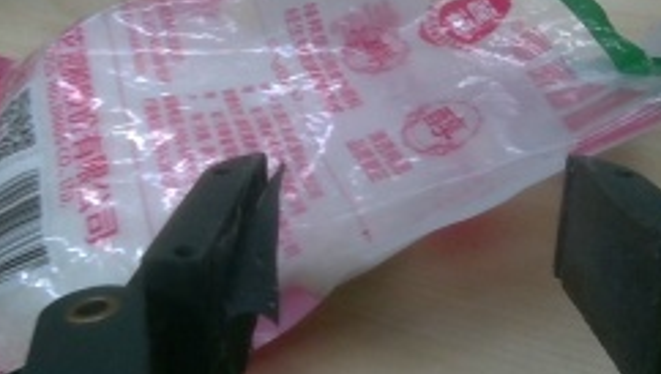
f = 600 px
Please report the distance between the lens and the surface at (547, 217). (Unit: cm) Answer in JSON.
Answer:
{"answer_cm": 17.2}
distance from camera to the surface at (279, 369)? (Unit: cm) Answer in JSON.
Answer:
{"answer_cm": 15.6}
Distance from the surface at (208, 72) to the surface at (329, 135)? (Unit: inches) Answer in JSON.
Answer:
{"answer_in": 1.7}
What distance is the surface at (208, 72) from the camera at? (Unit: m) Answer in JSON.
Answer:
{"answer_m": 0.165}
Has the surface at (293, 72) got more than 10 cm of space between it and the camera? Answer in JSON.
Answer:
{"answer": true}
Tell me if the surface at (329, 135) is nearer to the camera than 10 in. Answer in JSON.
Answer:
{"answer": true}
